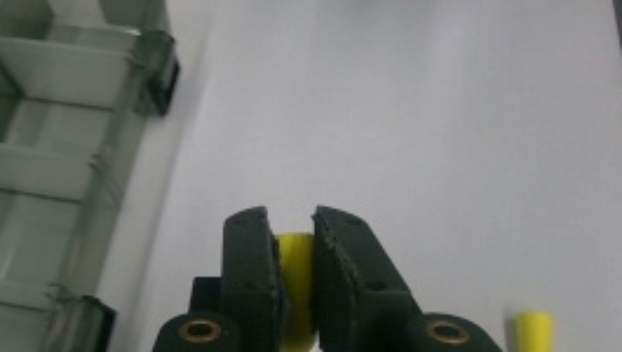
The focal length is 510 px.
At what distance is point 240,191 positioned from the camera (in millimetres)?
224

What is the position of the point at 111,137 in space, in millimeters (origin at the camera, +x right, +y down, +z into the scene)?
(-76, -15, 188)

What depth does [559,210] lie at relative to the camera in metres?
0.23

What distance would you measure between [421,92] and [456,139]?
1.14 inches

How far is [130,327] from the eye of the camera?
0.632ft

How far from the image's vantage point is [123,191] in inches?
8.32

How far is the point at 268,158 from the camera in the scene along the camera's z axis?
0.23m

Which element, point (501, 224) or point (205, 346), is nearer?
point (205, 346)

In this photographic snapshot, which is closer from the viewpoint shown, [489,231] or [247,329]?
[247,329]

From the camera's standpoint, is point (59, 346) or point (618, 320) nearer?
point (59, 346)

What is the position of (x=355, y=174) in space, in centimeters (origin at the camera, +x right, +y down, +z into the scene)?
(1.9, 0.0, 23.3)

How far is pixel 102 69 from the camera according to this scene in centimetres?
20.8

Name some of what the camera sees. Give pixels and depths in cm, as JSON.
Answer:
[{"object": "box", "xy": [111, 172], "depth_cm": 19.5}, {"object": "small yellow plug", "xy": [294, 294], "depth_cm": 9.3}]

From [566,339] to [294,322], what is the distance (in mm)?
161

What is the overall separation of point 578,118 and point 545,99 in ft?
0.06

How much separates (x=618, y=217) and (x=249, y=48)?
0.603 ft

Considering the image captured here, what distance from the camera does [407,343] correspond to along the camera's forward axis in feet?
0.23

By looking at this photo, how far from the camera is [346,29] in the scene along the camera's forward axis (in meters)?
0.27
